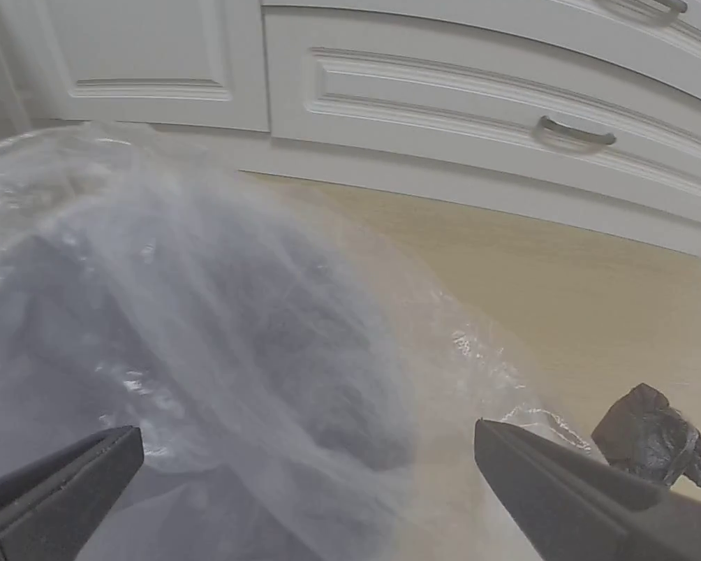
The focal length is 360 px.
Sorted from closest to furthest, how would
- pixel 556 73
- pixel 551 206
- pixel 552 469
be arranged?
pixel 552 469
pixel 556 73
pixel 551 206

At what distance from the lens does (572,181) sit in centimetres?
46.9

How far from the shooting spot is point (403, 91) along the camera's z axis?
403 millimetres

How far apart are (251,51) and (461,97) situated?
0.859 ft

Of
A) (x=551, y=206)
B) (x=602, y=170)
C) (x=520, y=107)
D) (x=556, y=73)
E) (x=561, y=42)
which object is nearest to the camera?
(x=561, y=42)

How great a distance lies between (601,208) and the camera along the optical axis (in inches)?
19.90

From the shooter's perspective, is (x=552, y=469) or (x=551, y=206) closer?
(x=552, y=469)

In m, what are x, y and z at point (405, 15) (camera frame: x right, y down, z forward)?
(0.065, -0.274, 0.323)

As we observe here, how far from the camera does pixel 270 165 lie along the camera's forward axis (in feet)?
1.756

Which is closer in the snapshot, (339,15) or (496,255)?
(339,15)

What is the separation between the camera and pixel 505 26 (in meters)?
0.316

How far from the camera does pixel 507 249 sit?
0.507m

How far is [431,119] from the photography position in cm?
43.2

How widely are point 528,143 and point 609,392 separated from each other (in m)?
0.323

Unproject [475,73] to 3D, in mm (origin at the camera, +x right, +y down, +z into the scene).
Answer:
(150, -234, 374)

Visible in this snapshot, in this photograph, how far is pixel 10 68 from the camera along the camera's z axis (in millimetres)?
389

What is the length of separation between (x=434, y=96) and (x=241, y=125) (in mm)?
267

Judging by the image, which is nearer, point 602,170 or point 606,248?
point 602,170

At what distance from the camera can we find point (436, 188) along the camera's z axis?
20.89 inches

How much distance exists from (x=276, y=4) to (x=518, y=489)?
44.4cm

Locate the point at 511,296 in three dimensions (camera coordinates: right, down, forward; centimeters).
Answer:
(20.9, 2.2, 46.0)

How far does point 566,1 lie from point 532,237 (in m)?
0.327

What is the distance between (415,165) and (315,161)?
146 mm
